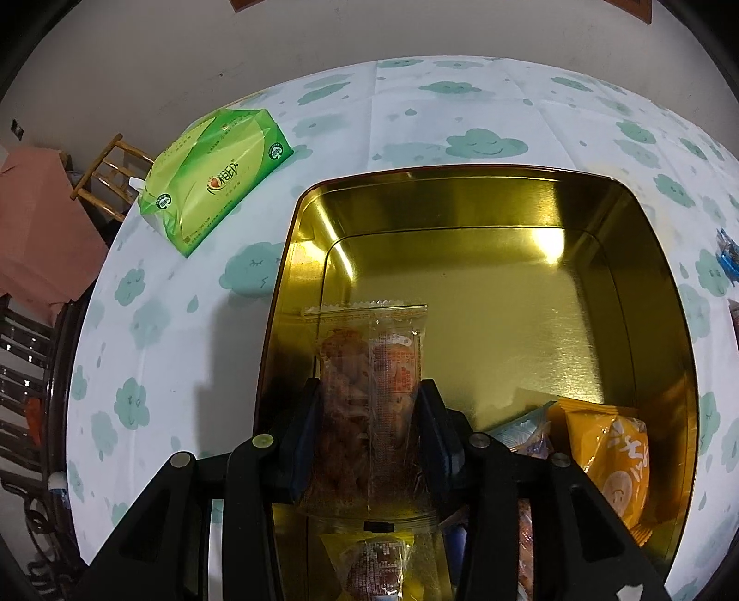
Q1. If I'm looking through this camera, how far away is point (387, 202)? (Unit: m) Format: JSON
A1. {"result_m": 0.134}

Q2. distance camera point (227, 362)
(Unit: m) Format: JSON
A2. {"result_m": 0.158}

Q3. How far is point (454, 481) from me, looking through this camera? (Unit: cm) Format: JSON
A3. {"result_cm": 6.4}

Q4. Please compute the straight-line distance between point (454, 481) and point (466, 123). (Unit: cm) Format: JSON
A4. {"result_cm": 25.6}

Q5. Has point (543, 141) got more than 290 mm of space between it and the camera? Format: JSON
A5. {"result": false}

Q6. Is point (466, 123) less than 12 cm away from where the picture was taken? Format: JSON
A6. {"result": false}

